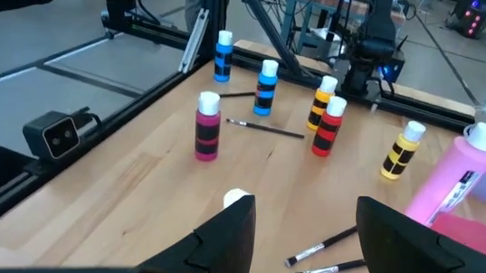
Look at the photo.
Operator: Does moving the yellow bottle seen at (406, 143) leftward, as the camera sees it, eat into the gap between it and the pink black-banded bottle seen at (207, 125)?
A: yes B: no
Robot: A
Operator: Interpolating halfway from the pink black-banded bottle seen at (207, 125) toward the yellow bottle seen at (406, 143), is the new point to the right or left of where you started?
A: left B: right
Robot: B
